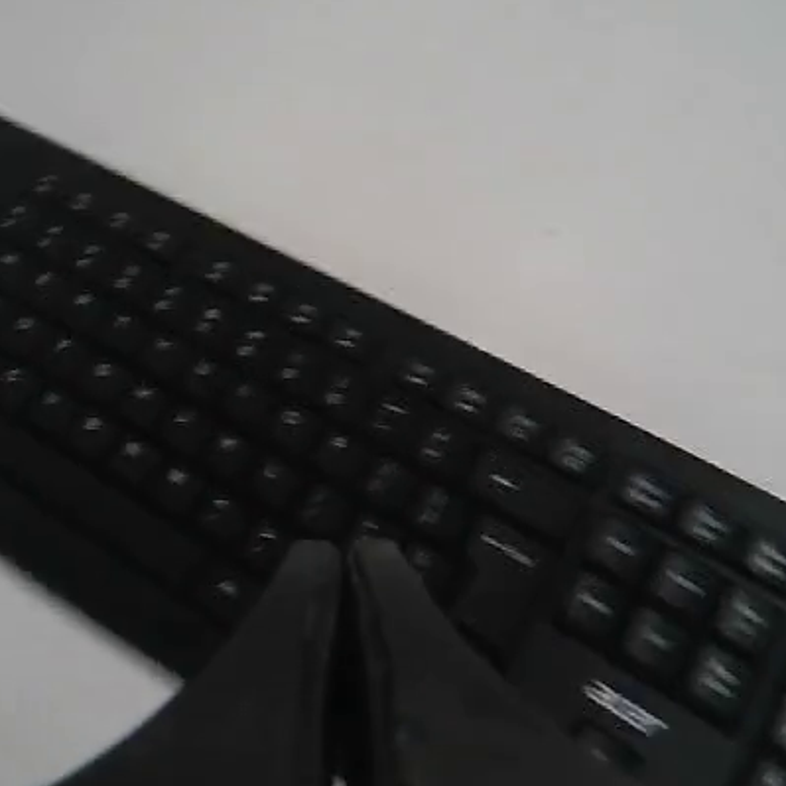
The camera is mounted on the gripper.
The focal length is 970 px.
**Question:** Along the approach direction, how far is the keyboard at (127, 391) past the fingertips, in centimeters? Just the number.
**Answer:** 22.7

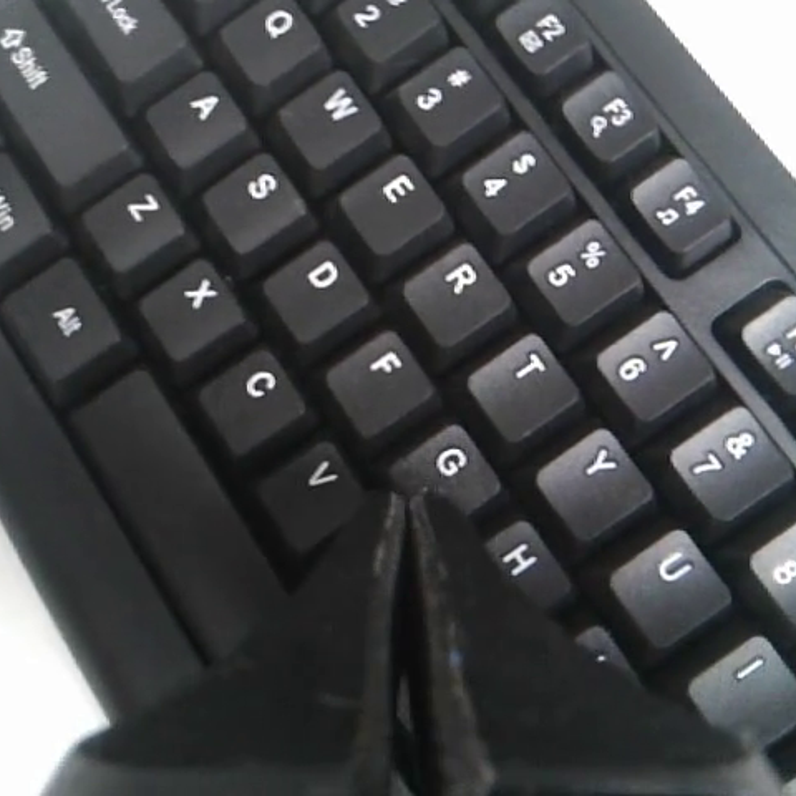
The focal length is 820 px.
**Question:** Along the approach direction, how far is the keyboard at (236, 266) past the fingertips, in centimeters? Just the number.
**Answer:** 3.7

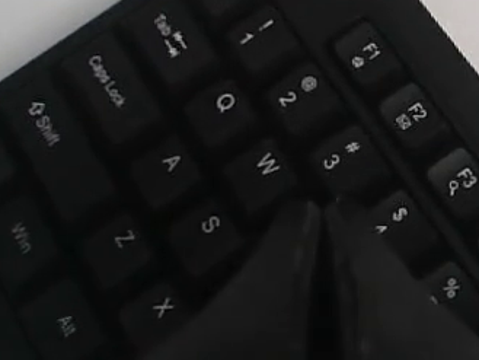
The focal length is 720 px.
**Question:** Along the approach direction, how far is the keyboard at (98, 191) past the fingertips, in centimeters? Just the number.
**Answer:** 5.6

